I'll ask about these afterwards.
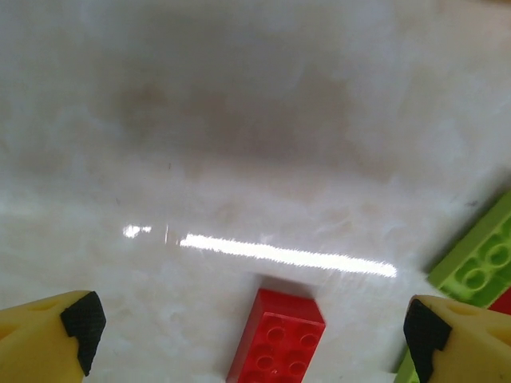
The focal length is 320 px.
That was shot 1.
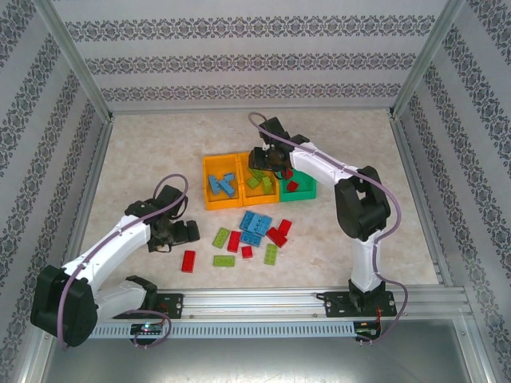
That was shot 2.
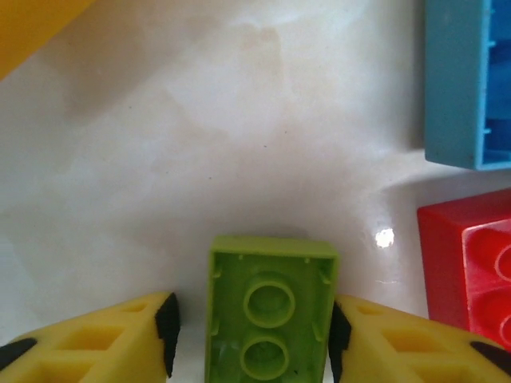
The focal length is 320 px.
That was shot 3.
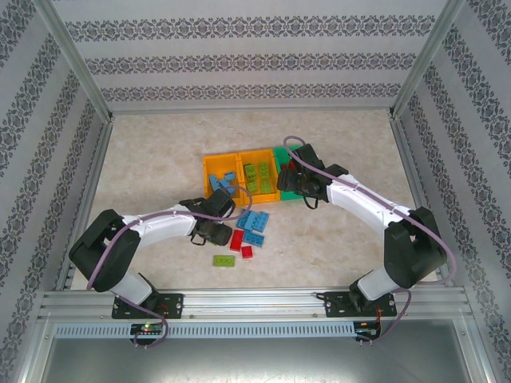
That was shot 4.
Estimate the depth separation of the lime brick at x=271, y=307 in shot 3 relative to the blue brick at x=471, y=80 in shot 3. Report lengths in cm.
approx. 2.1 cm
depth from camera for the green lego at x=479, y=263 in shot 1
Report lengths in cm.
approx. 15.5 cm
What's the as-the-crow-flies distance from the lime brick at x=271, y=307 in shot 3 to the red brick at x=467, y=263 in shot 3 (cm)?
approx. 4.8 cm
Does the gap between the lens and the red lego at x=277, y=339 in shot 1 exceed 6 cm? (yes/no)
yes
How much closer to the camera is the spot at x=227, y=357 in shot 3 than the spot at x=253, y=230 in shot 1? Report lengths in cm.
6.5 cm
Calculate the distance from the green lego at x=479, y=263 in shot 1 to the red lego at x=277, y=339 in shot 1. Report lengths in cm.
approx. 10.7 cm
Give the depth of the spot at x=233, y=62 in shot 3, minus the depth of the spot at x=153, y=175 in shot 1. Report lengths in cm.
-5.9 cm
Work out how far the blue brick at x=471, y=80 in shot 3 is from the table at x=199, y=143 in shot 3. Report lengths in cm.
approx. 6.3 cm
